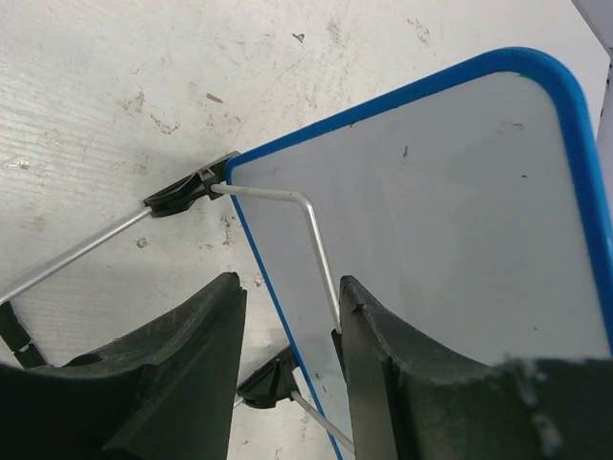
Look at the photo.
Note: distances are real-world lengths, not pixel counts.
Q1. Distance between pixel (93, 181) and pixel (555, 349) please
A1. Around 245 mm.

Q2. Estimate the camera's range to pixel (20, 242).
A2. Around 225 mm.

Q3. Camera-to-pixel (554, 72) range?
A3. Around 112 mm.

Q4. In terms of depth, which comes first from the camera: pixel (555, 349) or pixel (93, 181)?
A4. Pixel (555, 349).

